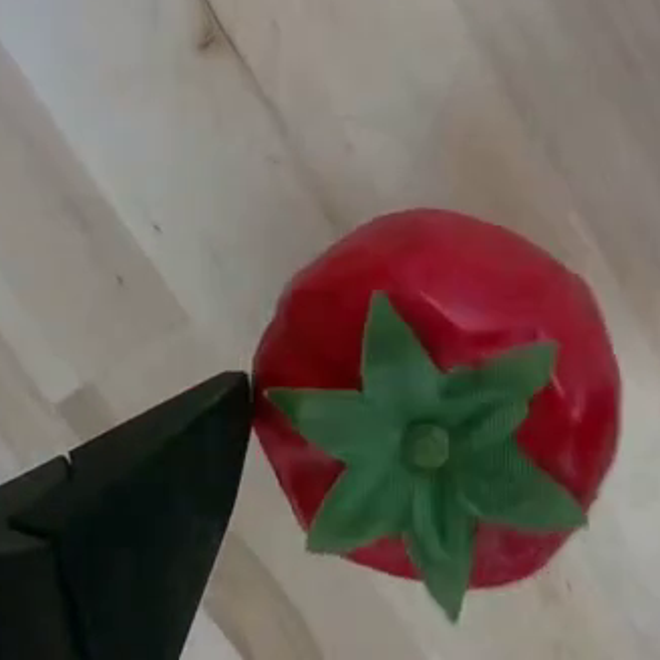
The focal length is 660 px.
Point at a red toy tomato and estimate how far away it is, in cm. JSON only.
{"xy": [435, 365], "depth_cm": 9.4}
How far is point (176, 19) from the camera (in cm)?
14.3
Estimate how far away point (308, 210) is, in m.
0.150
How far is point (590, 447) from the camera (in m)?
0.100
